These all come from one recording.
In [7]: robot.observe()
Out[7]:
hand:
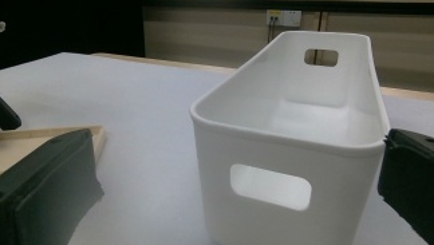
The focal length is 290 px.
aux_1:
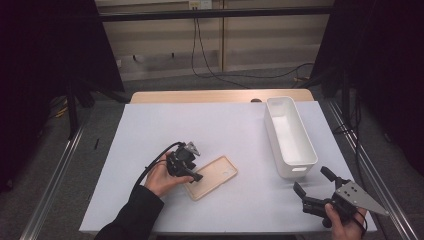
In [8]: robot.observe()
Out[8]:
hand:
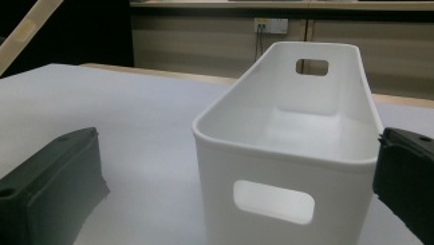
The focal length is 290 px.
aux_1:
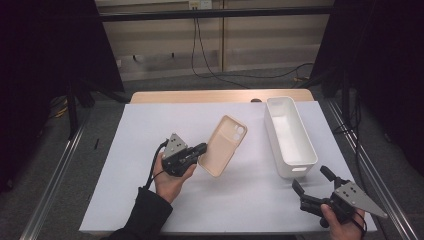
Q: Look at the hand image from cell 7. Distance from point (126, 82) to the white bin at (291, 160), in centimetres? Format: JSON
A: {"result_cm": 40.9}
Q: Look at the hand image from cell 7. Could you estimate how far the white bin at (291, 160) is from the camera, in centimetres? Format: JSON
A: {"result_cm": 13.4}
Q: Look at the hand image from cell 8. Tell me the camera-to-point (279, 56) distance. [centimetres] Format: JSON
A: {"result_cm": 37.4}
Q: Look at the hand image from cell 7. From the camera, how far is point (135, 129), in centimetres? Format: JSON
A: {"result_cm": 34.3}
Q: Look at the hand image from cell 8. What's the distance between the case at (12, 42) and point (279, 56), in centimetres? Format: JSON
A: {"result_cm": 28.5}
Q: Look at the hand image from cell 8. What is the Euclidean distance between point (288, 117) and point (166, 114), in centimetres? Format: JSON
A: {"result_cm": 16.6}
